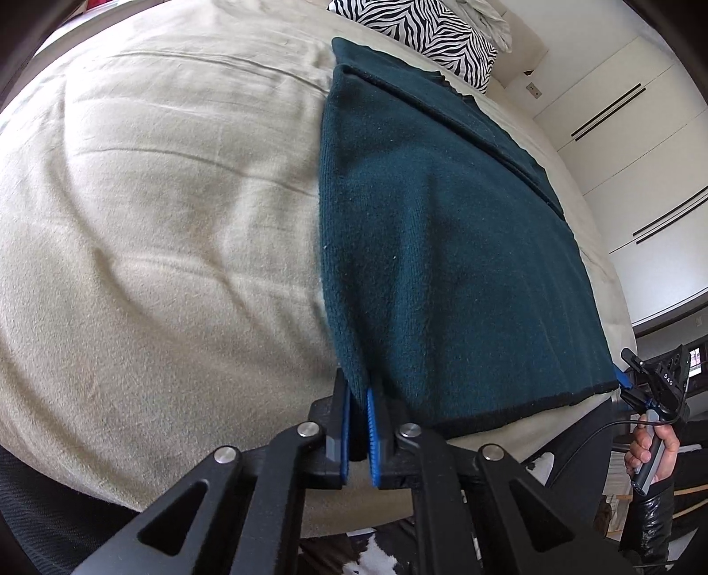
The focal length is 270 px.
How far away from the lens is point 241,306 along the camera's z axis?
0.10 meters

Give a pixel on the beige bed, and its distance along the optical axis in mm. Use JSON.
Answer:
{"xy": [155, 199], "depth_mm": 95}

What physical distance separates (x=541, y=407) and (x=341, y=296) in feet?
0.60

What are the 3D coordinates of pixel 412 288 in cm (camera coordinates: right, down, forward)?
(3.1, -0.9, 14.1)

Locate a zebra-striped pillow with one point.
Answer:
[421, 31]

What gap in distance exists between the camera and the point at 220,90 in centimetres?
12.9

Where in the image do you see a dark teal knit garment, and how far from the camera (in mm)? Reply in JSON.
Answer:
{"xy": [442, 230], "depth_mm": 171}

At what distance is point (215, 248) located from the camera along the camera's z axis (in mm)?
105

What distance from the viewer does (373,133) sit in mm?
187

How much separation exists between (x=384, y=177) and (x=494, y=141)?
0.921ft

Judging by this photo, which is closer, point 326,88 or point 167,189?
point 167,189

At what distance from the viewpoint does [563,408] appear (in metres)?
0.20

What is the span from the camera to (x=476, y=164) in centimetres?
25.6

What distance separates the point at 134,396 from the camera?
0.07 metres

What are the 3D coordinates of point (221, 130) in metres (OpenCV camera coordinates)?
(-0.078, -0.104, 0.121)

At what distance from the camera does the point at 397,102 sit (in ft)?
0.77

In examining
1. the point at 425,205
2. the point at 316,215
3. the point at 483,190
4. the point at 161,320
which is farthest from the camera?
the point at 483,190

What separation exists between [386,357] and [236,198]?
0.348 ft

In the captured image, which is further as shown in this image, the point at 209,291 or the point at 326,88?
the point at 326,88

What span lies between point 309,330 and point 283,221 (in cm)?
5.5
